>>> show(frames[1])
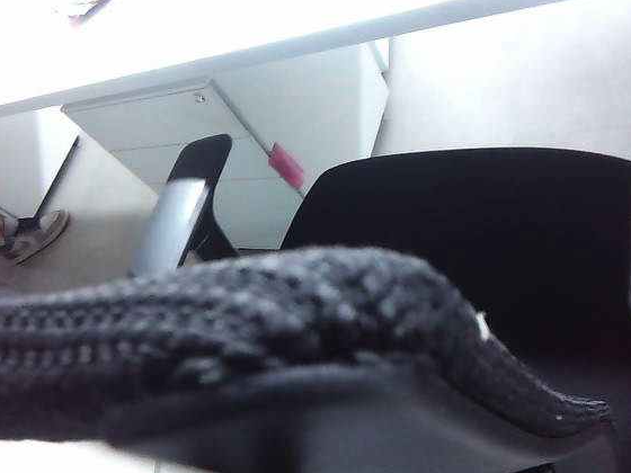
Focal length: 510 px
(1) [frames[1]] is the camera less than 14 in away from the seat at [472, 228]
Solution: No
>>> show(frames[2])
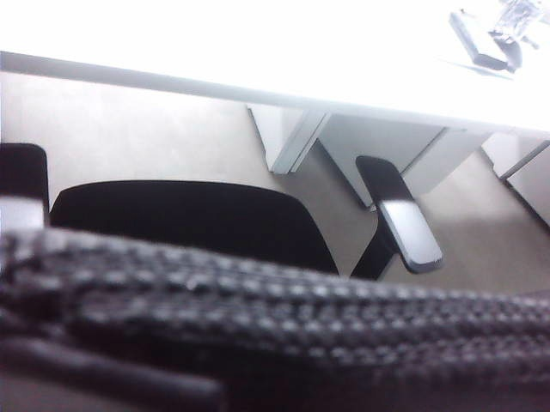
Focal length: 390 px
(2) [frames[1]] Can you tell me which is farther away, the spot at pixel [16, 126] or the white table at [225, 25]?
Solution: The spot at pixel [16, 126]
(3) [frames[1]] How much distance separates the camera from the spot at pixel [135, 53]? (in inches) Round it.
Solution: About 26 in
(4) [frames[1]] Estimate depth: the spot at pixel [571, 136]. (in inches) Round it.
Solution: About 47 in
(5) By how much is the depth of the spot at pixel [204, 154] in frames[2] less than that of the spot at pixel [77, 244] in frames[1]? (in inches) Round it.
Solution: 22 in
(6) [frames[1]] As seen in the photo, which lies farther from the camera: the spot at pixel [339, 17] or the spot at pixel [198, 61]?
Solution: The spot at pixel [198, 61]
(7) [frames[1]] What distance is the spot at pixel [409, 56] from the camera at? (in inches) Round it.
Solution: About 63 in
